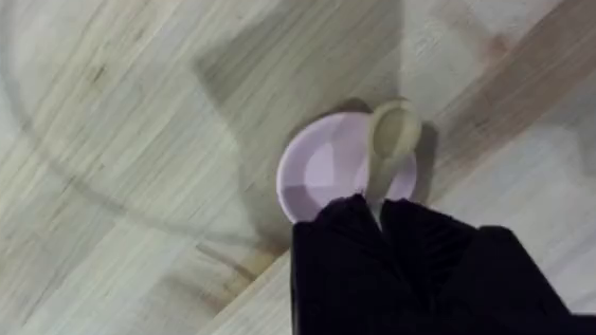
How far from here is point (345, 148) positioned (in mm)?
216

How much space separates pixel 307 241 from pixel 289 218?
6.4 cm

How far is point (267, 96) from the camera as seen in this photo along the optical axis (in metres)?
0.205

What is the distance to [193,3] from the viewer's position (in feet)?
0.604

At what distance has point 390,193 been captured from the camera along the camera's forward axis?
0.223m

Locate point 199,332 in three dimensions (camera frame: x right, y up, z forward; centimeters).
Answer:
(-6.8, -11.4, 26.1)

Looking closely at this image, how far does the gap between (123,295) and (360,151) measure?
0.175 m

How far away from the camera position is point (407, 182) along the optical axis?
0.723ft

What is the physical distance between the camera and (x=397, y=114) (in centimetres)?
18.6

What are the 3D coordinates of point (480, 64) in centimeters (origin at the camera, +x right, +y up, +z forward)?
(9.7, 5.5, 21.2)

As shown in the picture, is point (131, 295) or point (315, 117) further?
point (131, 295)

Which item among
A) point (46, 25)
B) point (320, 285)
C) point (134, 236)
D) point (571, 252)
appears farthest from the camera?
point (571, 252)

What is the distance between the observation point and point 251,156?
216mm

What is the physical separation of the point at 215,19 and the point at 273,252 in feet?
0.455

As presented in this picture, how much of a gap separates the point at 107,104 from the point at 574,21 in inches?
9.71

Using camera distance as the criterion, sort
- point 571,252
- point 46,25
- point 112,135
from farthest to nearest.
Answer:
point 571,252
point 112,135
point 46,25

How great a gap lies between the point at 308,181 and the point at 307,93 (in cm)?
4.9

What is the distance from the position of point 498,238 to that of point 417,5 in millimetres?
118

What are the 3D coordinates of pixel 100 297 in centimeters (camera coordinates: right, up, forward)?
(-12.7, -8.3, 24.1)

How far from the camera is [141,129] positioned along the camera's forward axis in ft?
0.667

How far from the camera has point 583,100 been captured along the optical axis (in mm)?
227

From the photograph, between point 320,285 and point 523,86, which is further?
point 523,86
